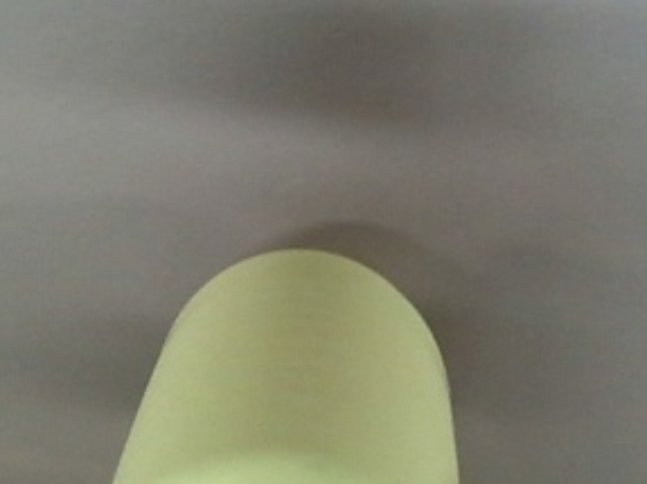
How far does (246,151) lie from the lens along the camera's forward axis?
0.23 meters

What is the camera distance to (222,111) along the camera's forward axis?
0.753ft

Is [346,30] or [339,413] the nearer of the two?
[339,413]

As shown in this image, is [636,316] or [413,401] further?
[636,316]

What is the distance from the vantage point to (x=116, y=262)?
0.24 metres

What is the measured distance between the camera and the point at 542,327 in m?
0.24

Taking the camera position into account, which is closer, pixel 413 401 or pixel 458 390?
pixel 413 401

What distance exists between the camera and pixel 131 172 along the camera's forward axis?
236mm

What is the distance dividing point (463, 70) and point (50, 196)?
116mm

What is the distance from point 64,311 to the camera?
24.9 centimetres

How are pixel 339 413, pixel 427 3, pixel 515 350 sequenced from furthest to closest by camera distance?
pixel 515 350, pixel 427 3, pixel 339 413

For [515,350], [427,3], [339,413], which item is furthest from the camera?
[515,350]

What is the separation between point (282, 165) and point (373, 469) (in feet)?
0.38

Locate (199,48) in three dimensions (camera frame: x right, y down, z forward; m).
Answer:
(-0.032, -0.050, 0.225)

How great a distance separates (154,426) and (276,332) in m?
0.03

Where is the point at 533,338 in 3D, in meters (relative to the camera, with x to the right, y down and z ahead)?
(0.058, 0.027, 0.241)

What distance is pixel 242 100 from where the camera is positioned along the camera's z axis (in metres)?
0.23

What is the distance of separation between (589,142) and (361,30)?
0.216ft

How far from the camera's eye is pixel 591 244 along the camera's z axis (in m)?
0.23

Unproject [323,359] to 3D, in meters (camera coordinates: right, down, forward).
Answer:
(0.000, 0.021, 0.157)

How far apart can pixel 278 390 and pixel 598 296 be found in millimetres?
123

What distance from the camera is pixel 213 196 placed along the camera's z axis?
236mm

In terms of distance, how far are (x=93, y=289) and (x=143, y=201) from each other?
30 mm
